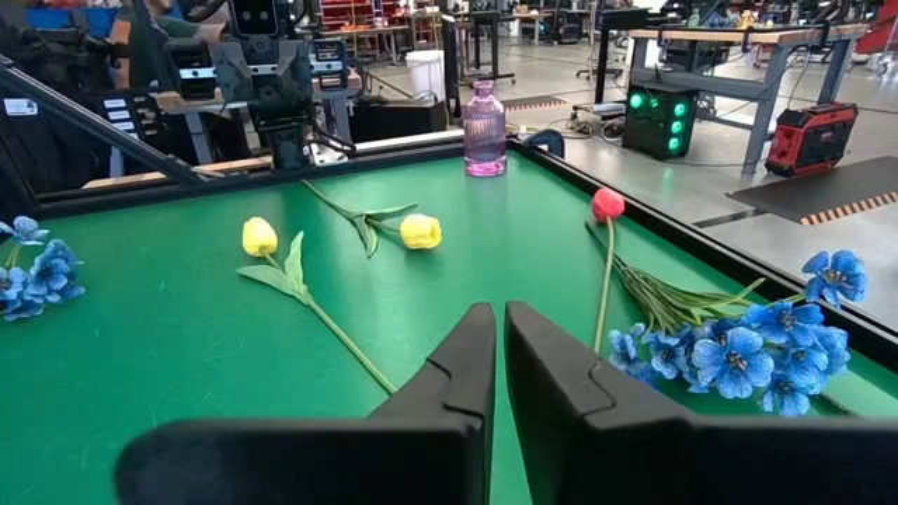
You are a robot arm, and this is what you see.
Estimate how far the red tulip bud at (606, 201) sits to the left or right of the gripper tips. 0.17 m to the right.
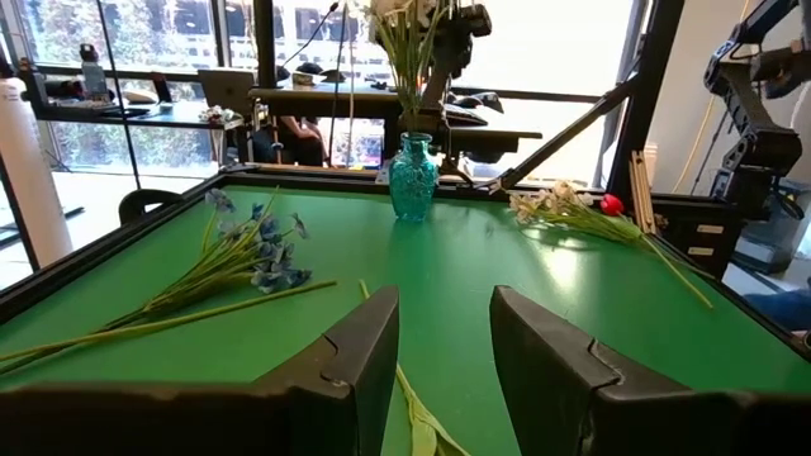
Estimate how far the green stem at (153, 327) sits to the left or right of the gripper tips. 0.24 m to the left.
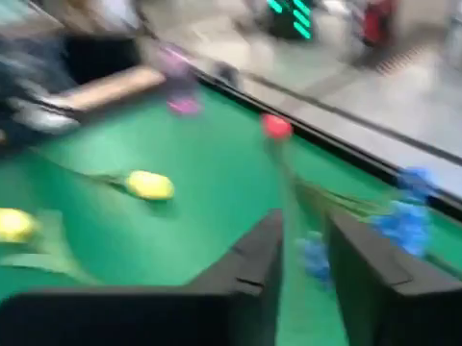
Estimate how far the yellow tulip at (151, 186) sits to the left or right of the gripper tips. 0.18 m to the left.
